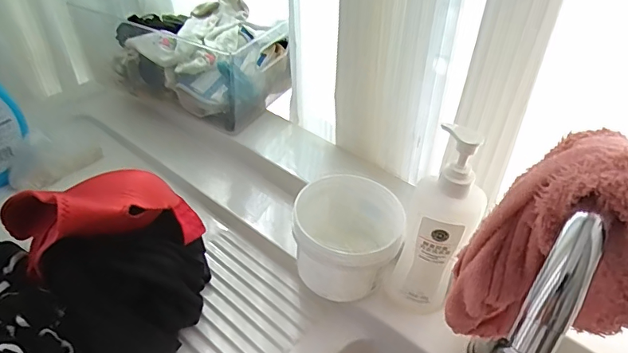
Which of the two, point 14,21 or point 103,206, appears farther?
point 14,21

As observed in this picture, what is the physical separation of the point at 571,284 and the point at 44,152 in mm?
632

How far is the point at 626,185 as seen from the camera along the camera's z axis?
227mm

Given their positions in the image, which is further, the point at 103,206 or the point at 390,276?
the point at 390,276

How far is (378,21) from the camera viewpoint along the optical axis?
1.696 ft

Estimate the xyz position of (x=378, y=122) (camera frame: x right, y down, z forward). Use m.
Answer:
(0.082, -0.070, 0.599)

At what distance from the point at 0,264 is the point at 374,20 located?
470 millimetres

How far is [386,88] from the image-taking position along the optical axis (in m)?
0.551

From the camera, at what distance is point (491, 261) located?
0.300 metres

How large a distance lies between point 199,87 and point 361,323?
407 millimetres

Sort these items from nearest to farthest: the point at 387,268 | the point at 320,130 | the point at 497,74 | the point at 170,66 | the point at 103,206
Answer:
1. the point at 103,206
2. the point at 497,74
3. the point at 387,268
4. the point at 170,66
5. the point at 320,130

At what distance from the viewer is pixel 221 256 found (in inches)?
22.92

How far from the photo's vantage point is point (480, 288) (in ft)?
0.998

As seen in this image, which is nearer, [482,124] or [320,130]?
[482,124]

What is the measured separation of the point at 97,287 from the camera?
42.4cm

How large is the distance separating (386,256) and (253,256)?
18.8cm

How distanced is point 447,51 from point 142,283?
0.391 meters

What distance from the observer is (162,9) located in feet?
2.921

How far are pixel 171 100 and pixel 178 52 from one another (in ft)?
0.239

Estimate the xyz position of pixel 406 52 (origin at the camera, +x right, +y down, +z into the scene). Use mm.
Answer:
(101, -136, 511)

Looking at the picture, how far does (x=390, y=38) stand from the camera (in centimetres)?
51.9

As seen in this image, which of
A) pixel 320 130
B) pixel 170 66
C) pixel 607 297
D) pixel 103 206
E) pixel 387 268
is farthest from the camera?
pixel 320 130

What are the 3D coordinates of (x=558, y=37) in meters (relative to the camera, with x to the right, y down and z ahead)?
(0.224, -0.128, 0.433)
